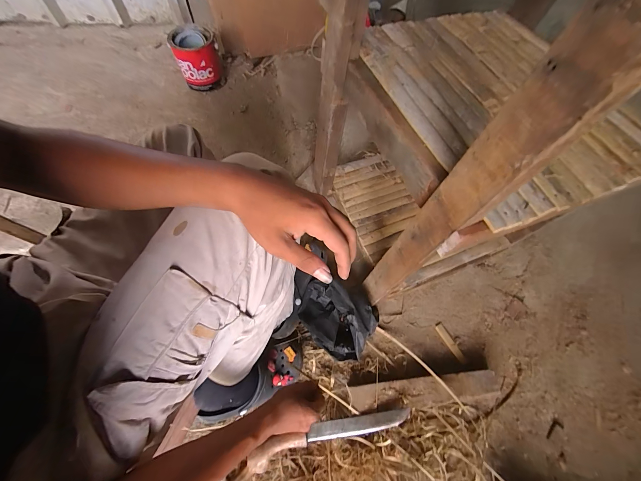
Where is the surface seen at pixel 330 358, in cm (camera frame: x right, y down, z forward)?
(2.4, 28.5, 65.7)

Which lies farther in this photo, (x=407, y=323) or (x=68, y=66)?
(x=68, y=66)

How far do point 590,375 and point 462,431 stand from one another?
382 millimetres

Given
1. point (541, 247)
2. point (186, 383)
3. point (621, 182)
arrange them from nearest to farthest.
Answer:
point (186, 383) < point (621, 182) < point (541, 247)

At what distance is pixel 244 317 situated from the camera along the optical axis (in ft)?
1.109

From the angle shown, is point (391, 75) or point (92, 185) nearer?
point (92, 185)

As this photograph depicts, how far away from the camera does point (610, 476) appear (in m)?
0.589

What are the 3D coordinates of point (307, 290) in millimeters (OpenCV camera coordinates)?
(-33, 122, 665)

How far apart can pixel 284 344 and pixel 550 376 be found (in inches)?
25.91

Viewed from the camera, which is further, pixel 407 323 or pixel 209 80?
pixel 209 80

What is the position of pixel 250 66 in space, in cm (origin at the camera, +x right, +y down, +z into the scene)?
(-29.1, -71.7, 111.9)

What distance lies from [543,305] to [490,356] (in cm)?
22.2

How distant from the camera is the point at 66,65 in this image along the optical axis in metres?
1.072

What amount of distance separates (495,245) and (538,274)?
0.195 m

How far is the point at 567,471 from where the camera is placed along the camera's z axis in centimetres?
58.8

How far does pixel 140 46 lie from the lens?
1.136 m

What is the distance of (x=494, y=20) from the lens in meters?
0.566

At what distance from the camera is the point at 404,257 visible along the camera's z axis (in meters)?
0.472

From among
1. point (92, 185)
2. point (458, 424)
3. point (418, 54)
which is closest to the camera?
point (92, 185)

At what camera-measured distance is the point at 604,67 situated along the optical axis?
0.576 feet

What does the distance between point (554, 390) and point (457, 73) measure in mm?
754

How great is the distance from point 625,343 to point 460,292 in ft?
1.470

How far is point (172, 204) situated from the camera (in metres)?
0.283
